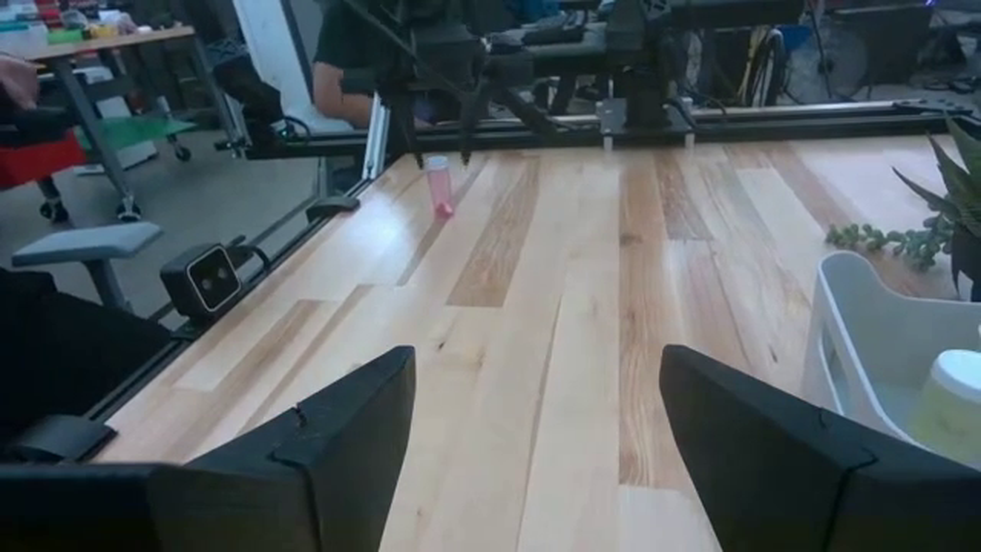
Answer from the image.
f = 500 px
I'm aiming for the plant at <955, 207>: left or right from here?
right
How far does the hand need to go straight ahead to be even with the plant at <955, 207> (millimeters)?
203
